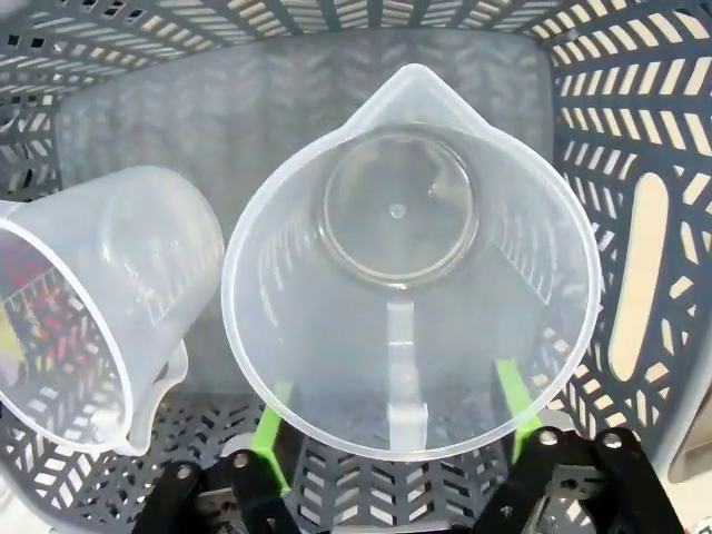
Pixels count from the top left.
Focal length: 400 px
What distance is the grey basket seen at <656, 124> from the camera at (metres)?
about 0.103 metres
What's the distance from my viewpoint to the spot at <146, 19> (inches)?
about 4.0 inches
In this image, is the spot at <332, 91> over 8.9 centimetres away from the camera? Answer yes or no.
yes
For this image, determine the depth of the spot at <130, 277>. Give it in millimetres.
about 116 millimetres
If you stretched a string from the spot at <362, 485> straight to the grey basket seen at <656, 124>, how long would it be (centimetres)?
about 19.9 centimetres
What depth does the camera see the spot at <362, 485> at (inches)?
about 7.1 inches
